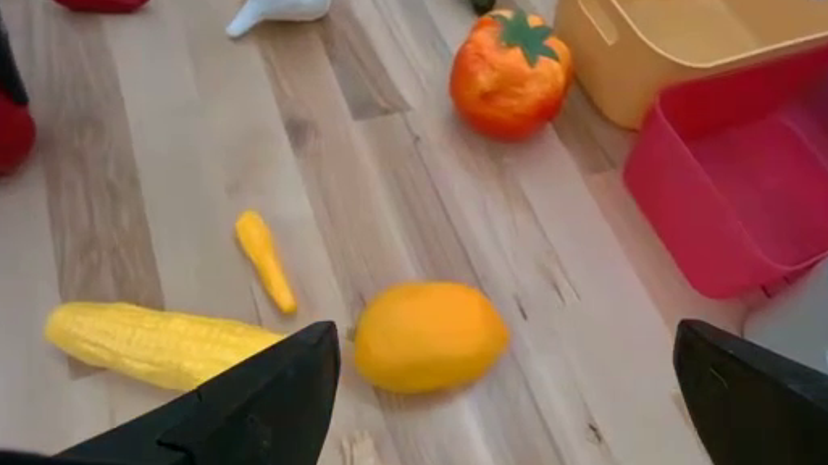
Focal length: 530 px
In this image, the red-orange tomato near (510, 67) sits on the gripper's right.
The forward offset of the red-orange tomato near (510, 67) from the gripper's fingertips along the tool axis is 230 mm.
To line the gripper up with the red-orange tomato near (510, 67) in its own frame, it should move 20 mm right and 52 mm up.
